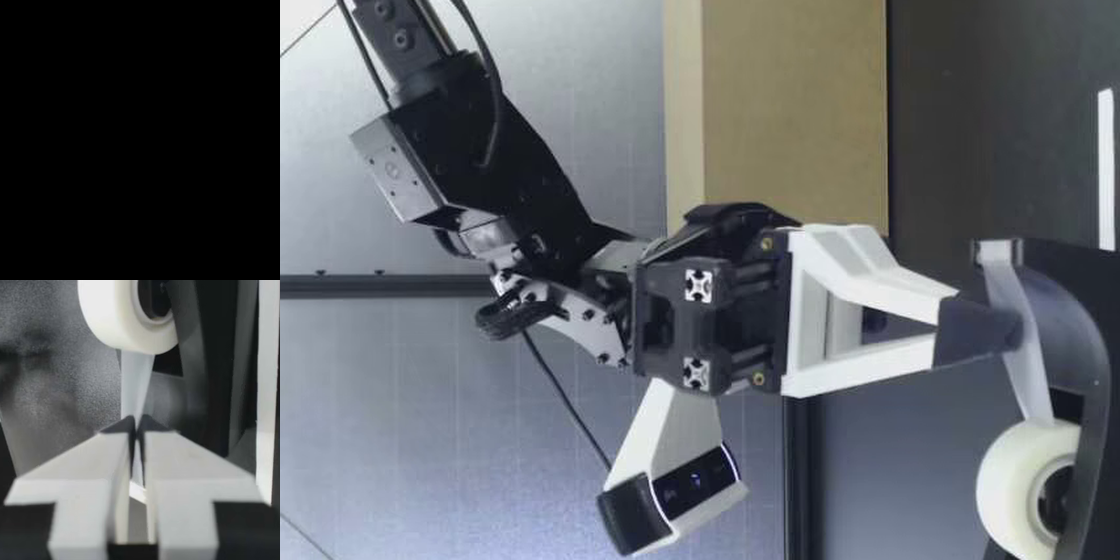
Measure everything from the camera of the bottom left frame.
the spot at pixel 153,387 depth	165 millimetres
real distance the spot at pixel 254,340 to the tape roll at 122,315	70 millimetres
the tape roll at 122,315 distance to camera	132 millimetres
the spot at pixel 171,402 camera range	162 millimetres
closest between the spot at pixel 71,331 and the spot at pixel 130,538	The spot at pixel 71,331
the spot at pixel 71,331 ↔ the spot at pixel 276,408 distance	154 millimetres
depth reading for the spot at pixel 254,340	171 millimetres
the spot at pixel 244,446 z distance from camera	199 millimetres
